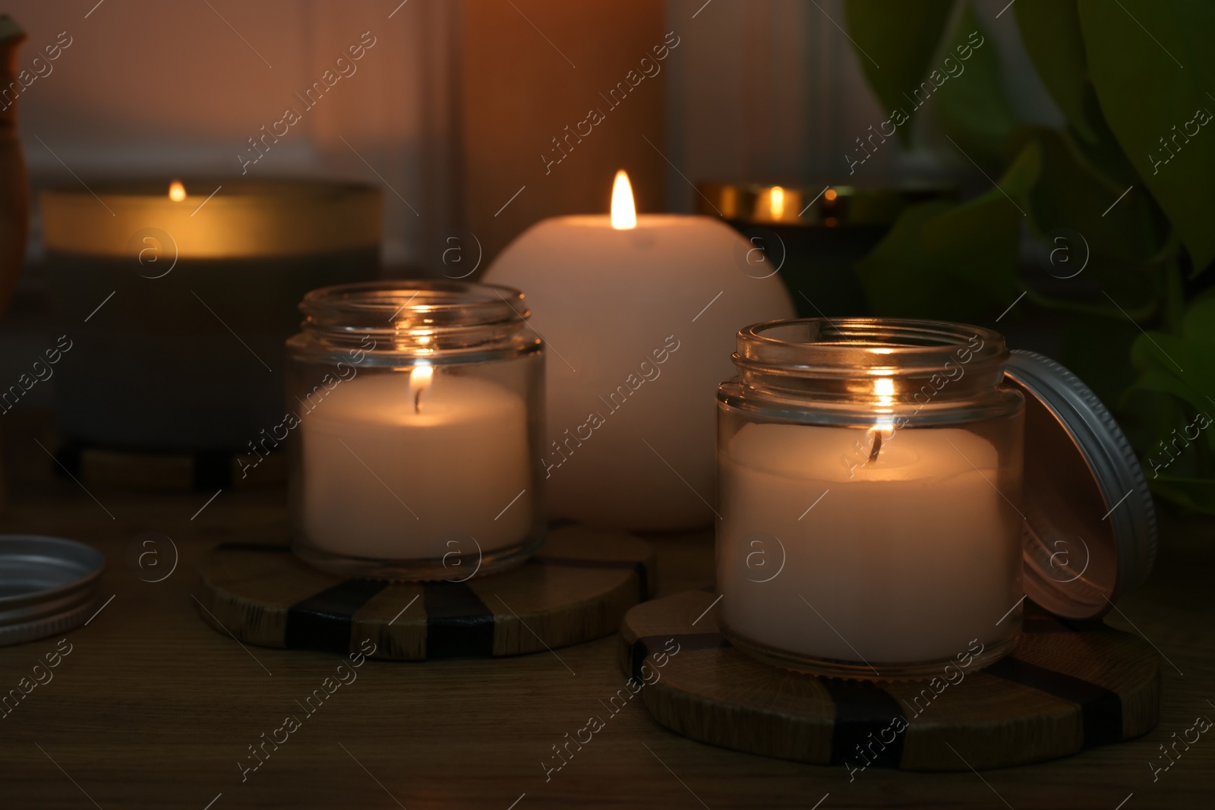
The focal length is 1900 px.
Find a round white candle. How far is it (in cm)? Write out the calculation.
Pixel: (635, 354)
Endpoints: (626, 180), (629, 527)
Size in pixels = √((629 - 626)² + (527 - 180)²) = 347 px
Physical size ≈ 9.0 cm
Depth = focal length · physical size / size in pixels = 1900 · 9.0 / 347 = 49.3 cm
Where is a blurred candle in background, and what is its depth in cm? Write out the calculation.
Pixel: (192, 300)
Endpoints: (56, 395), (362, 186)
Size in pixels = √((362 - 56)² + (395 - 186)²) = 371 px
Physical size ≈ 10.6 cm
Depth = focal length · physical size / size in pixels = 1900 · 10.6 / 371 = 54.3 cm
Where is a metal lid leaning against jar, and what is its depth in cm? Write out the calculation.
Pixel: (1078, 496)
Endpoints: (1051, 360), (1102, 615)
Size in pixels = √((1102 - 1051)² + (615 - 360)²) = 260 px
Physical size ≈ 5.7 cm
Depth = focal length · physical size / size in pixels = 1900 · 5.7 / 260 = 41.7 cm
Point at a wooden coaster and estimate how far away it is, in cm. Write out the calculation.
Pixel: (869, 718)
Endpoints: (625, 667), (1157, 707)
Size in pixels = √((1157 - 625)² + (707 - 667)²) = 534 px
Physical size ≈ 10.5 cm
Depth = focal length · physical size / size in pixels = 1900 · 10.5 / 534 = 37.4 cm
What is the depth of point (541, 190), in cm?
61.5
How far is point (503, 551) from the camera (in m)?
0.447
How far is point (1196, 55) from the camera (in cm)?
45.7
